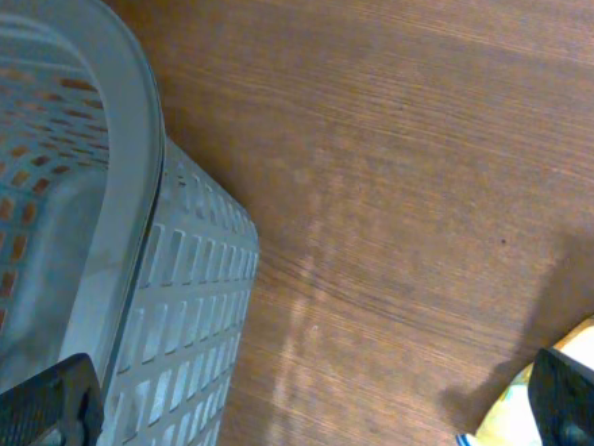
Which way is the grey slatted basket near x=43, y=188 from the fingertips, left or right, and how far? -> Left by 26.5cm.
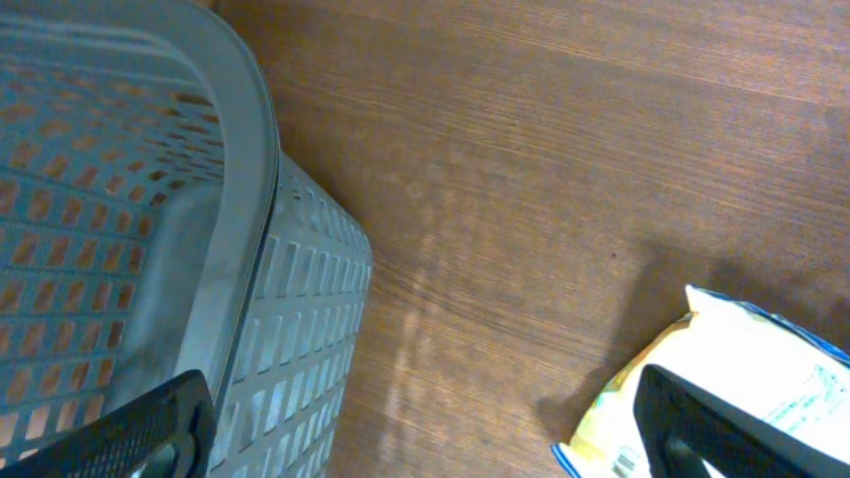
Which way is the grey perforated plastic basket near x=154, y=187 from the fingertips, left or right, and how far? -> Left by 26.5cm.
